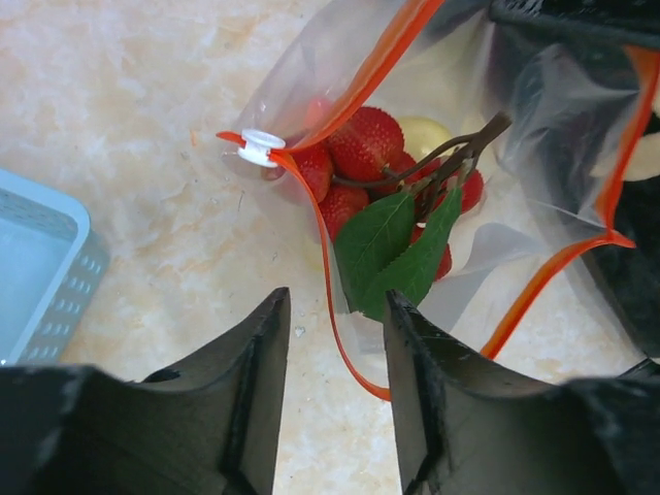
> Estimate the camera's range to point (x=227, y=275). Use millimeters.
324
> Work out how far point (x=451, y=381) is from the camera's viewpoint. Use millimeters.
68
> Compute the depth of point (x=632, y=229) in camera coordinates. Use millimeters.
365
> Estimate the real-world distance between point (x=205, y=92) and point (x=632, y=229). Use millimeters.
408
